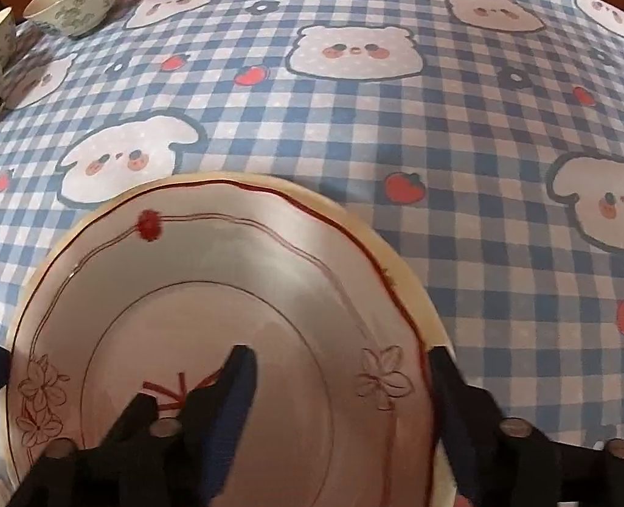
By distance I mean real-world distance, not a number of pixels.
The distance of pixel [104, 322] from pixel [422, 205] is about 169 mm.
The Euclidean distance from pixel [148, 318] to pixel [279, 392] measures 67 mm.
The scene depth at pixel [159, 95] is 253 mm.
